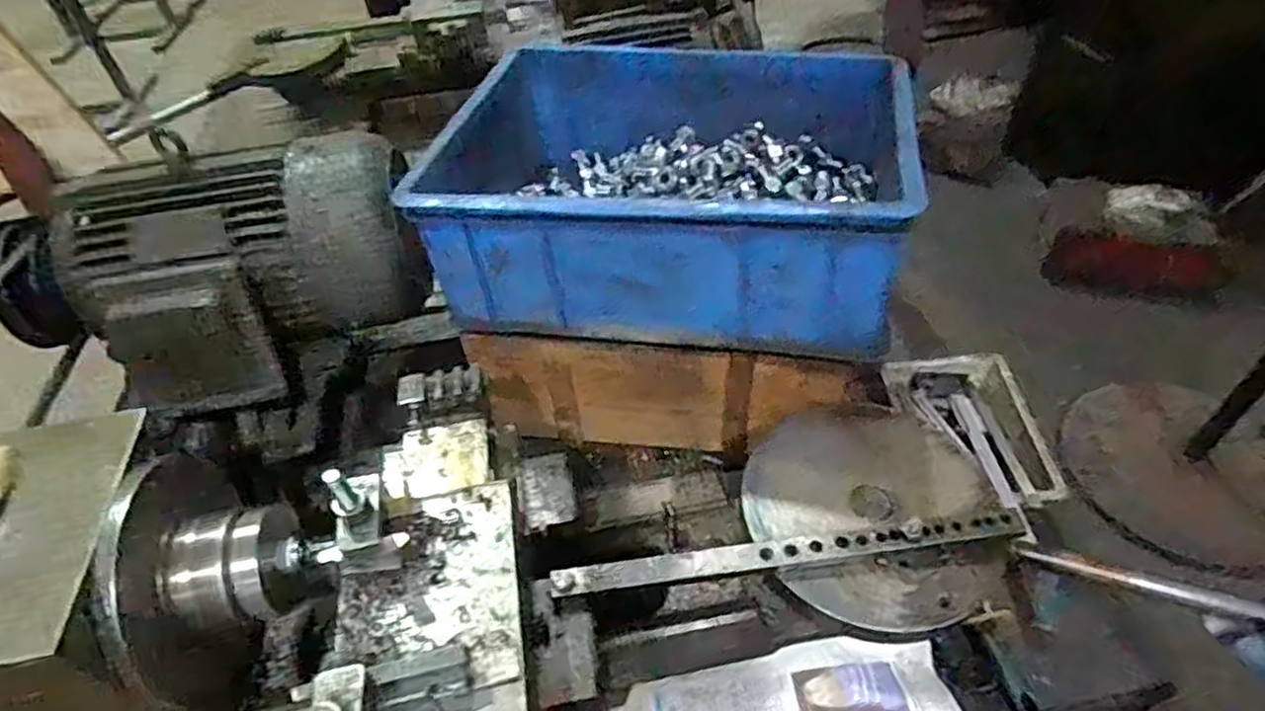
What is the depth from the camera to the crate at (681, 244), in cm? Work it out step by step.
Edges: (396, 187), (926, 207)
True size across the view ≈ 49.7 cm
Apparent size = √((926 - 396)² + (207 - 187)²) = 530 px
Focal length ≈ 710 px
Depth = focal length × true size / apparent size = 710 × 49.7 / 530 = 66.6 cm
